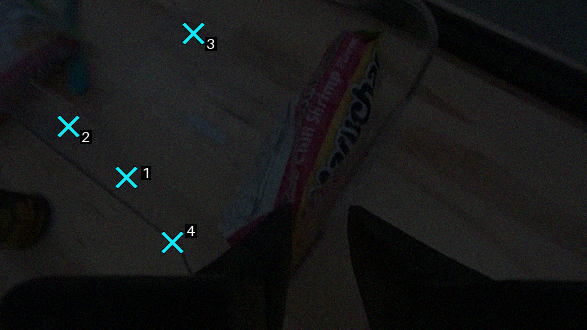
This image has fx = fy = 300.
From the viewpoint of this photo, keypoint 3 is 28.7 cm away.
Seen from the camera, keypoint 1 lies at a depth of 25.7 cm.
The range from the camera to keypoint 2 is 27.6 cm.
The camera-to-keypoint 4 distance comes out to 23.9 cm.
